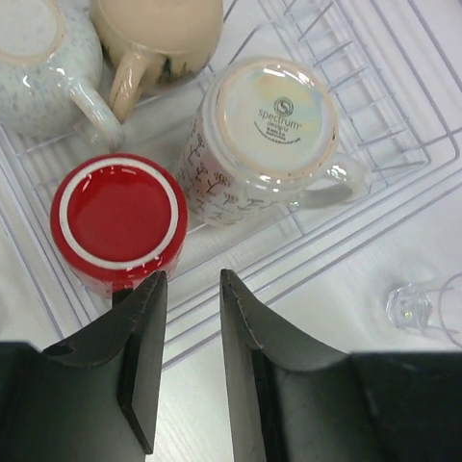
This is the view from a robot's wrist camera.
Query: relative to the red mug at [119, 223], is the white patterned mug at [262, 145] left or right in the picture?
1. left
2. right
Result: 2
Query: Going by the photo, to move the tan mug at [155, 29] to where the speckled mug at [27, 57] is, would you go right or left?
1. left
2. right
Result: 1
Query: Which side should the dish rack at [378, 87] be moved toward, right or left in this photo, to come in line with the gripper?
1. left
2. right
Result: 1
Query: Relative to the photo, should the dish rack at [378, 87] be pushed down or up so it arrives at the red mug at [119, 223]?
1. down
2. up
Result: 1
